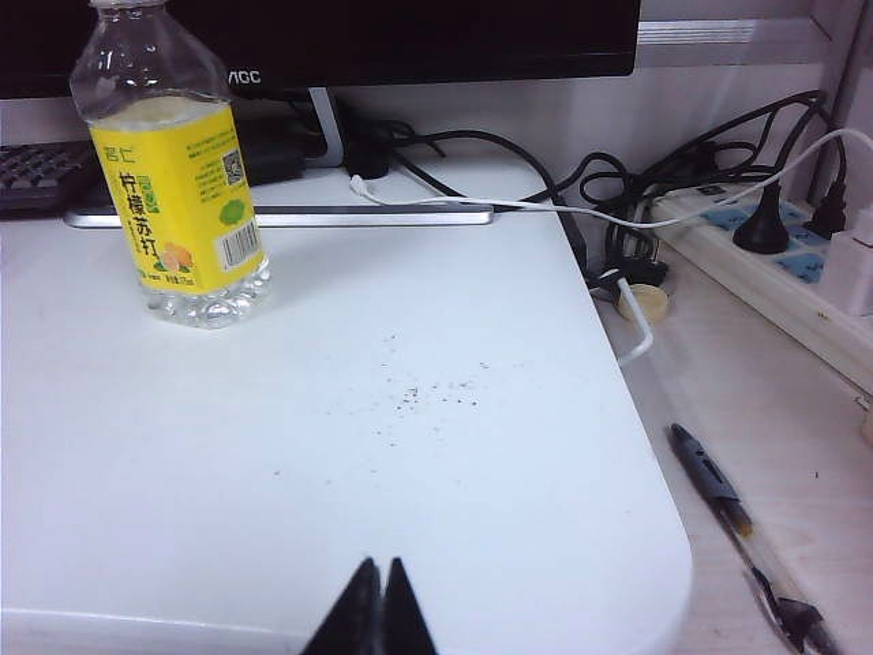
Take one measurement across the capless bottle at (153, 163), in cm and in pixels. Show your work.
Physical span: about 6.2 cm
Edges: (107, 181), (236, 133)
Span in the image = sqrt((236 - 107)^2 + (181 - 133)^2) = 138 px
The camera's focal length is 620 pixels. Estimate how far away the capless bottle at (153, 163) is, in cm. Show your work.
Depth = focal length * physical span / span in the image = 620 * 6.2 / 138 = 27.9 cm
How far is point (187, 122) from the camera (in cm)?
27.3
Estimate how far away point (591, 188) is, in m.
0.555
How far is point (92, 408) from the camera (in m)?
0.278
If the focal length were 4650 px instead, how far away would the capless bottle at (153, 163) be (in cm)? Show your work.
Depth = focal length * physical span / span in the image = 4650 * 6.2 / 138 = 208.9 cm
